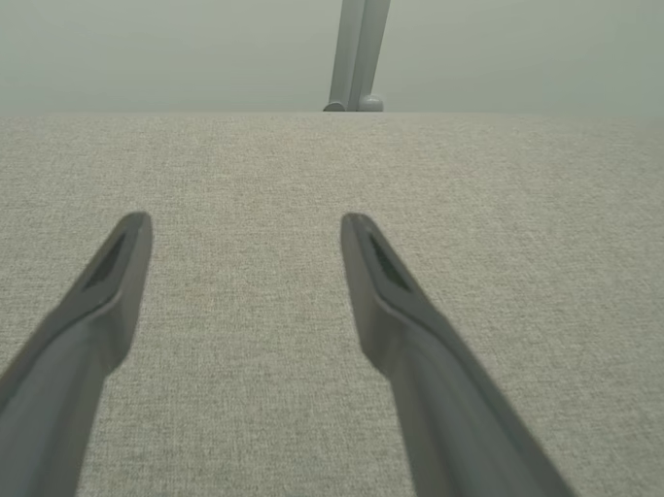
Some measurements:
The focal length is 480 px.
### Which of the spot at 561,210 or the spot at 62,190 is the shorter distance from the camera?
It's the spot at 62,190.

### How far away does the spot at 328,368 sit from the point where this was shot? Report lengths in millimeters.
About 208 millimetres from the camera.

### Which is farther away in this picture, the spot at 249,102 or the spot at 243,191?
the spot at 249,102

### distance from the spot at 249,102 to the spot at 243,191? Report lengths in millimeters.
Around 440 millimetres, point to point.

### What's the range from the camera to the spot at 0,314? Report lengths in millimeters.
The spot at 0,314 sits about 194 millimetres away.

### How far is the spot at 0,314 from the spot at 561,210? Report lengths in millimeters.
Somewhere around 314 millimetres.

